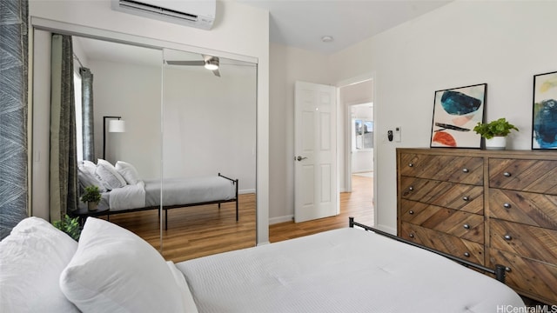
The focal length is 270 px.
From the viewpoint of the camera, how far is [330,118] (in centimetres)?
448

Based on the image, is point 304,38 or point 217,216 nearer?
point 217,216

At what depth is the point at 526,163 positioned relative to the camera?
6.42ft

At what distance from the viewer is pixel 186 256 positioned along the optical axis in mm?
2730

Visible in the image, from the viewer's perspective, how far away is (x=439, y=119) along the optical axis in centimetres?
300

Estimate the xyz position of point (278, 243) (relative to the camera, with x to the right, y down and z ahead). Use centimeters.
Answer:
(0, 53, 165)

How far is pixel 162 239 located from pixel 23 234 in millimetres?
1873

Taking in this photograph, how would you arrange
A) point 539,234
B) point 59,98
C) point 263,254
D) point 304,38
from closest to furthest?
point 263,254
point 539,234
point 59,98
point 304,38

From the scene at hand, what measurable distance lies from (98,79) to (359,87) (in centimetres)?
532

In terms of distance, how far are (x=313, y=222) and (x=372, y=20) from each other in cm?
287

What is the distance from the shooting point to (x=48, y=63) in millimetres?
2225

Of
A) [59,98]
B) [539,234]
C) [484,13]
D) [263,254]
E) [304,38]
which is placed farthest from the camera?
[304,38]

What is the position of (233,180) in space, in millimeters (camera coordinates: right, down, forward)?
(-510, 272, 3100)

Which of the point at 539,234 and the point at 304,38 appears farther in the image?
the point at 304,38

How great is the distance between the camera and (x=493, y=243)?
83.8 inches

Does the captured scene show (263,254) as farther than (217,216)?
No

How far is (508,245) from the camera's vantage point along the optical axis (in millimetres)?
2041

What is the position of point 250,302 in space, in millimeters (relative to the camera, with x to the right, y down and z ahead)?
(-109, 561, 1048)

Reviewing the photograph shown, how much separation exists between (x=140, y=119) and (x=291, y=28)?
2170 millimetres

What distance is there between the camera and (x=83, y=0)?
2258mm

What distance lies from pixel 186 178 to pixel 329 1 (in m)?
2.40

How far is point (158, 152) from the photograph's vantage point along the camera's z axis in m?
2.75

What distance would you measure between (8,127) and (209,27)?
5.95ft
